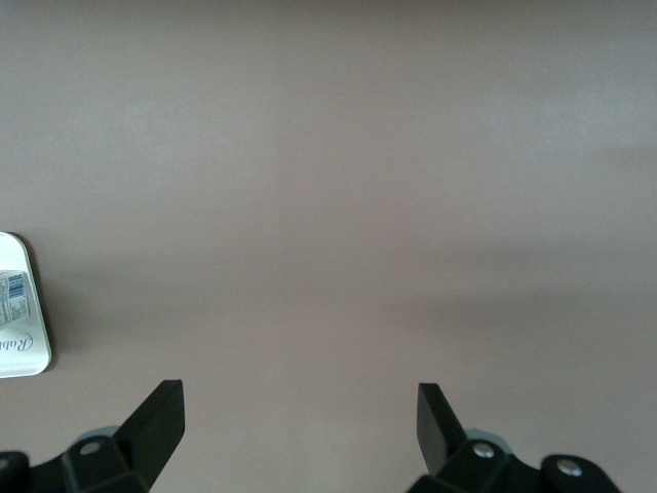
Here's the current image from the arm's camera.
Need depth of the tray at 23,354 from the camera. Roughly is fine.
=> 23 inches.
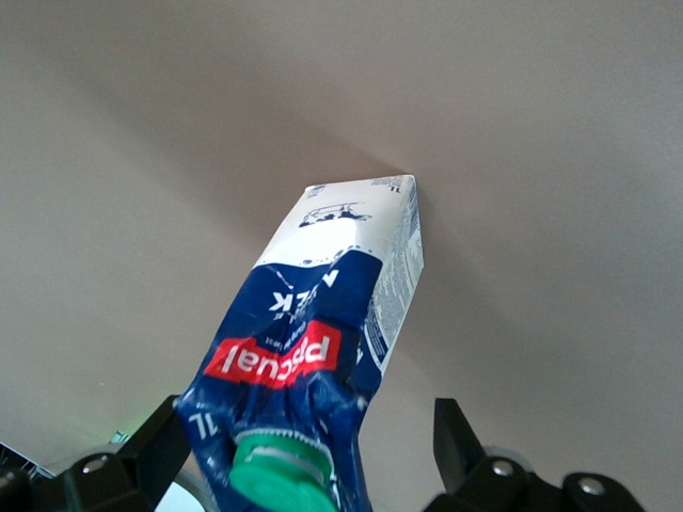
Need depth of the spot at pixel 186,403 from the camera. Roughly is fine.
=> 5 inches.
